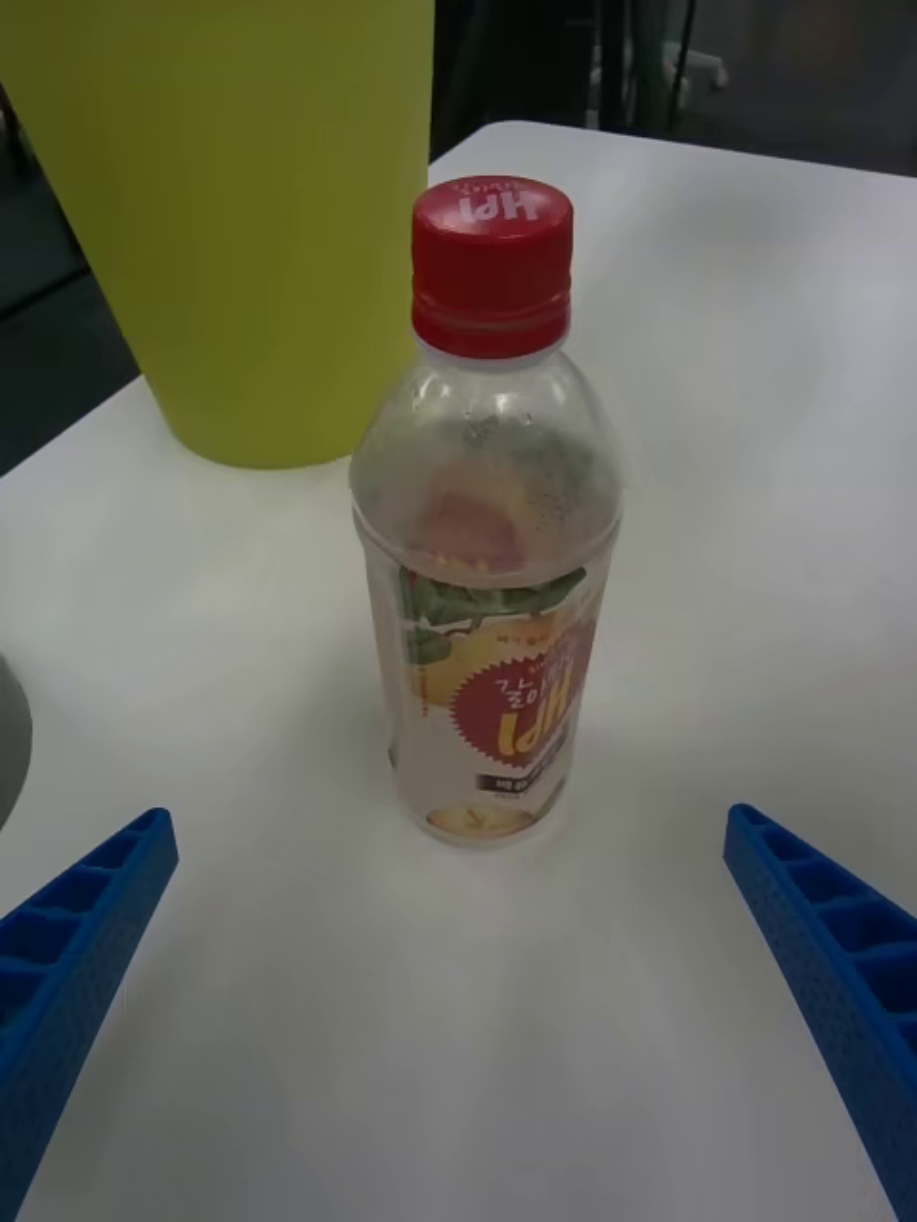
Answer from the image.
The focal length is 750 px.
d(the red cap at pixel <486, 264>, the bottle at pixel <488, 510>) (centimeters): 4.8
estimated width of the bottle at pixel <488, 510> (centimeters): 6.1
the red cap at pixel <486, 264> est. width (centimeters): 2.9
